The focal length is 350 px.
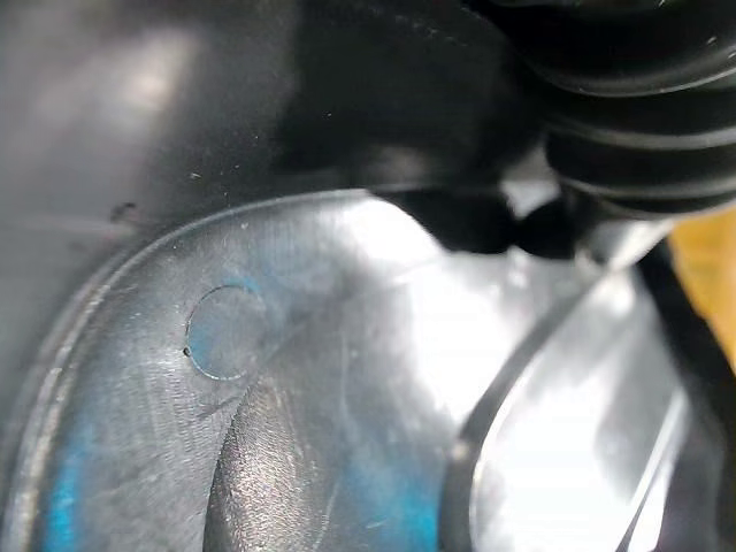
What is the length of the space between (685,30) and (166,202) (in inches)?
3.05

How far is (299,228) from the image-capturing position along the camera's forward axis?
68mm

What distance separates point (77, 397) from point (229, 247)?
3.2 centimetres

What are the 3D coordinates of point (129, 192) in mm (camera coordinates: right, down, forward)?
(-37, -14, 52)

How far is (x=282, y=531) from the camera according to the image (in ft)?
0.206

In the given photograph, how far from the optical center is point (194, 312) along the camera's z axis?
0.198 ft

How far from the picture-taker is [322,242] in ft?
0.230

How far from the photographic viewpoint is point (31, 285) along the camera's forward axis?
47 millimetres

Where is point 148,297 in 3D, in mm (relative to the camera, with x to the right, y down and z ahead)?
(-38, 2, 58)

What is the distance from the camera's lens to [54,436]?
2.01 inches

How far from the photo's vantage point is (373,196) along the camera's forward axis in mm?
73

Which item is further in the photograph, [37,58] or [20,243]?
[37,58]

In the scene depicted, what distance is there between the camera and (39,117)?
76 mm

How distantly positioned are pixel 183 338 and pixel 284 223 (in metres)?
0.027

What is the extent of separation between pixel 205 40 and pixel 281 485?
0.241ft

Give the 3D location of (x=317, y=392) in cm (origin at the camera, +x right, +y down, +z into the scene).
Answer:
(-1.2, 2.2, 7.1)

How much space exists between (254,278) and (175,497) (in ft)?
0.127

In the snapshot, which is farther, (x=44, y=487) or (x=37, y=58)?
(x=37, y=58)

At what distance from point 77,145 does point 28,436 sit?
0.044 meters

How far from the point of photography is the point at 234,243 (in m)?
0.062

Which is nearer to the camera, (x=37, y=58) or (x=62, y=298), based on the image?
(x=62, y=298)
